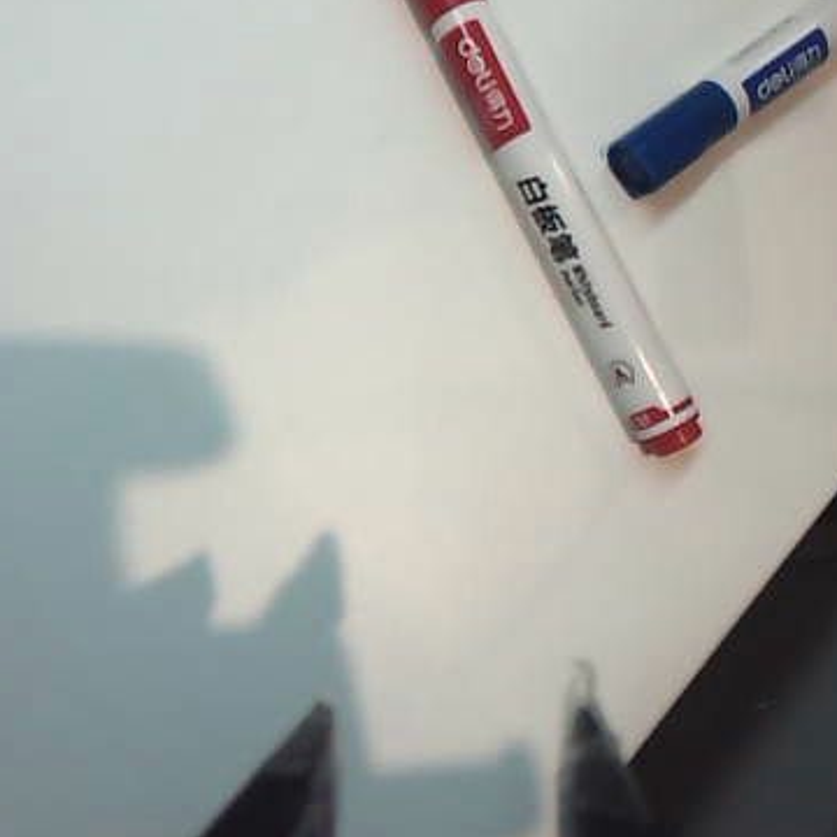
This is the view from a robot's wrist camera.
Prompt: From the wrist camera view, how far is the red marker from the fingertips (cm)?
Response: 16.3 cm

